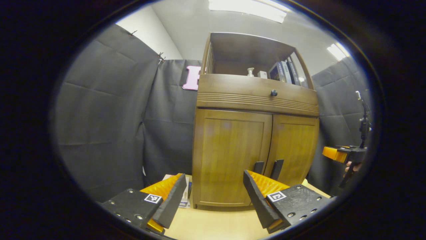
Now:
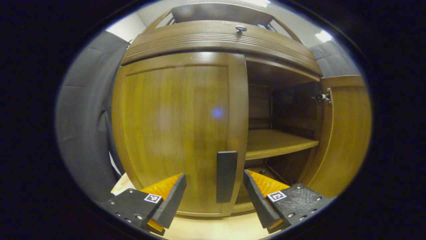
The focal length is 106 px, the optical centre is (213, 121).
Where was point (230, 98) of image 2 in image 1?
[262, 139]
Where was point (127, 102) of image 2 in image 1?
[207, 135]
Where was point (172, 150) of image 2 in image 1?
[232, 161]
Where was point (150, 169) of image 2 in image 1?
[213, 172]
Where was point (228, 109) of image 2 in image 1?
[261, 143]
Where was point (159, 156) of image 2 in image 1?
[223, 164]
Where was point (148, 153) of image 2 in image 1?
[216, 163]
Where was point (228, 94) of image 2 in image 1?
[262, 137]
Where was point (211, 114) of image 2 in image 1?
[253, 146]
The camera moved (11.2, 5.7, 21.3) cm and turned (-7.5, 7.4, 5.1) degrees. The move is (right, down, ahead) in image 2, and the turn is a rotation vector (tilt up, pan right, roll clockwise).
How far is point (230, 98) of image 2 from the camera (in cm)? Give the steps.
Match in image 1: (262, 139)
Lens distortion: too large to triangulate
Depth ≈ 17.5 cm
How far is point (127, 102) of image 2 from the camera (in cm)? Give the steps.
Match in image 1: (207, 135)
Lens distortion: too large to triangulate
Depth ≈ 16.4 cm
